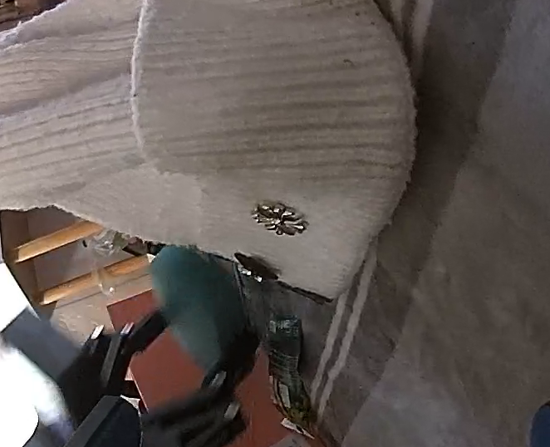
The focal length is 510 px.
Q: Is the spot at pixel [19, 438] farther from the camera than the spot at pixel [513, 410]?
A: Yes.
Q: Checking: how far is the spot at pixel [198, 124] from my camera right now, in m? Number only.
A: 0.138
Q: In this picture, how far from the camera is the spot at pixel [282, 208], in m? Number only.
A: 0.195
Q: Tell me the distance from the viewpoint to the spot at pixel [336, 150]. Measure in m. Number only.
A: 0.142
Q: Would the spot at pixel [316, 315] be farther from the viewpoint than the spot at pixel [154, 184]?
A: Yes.
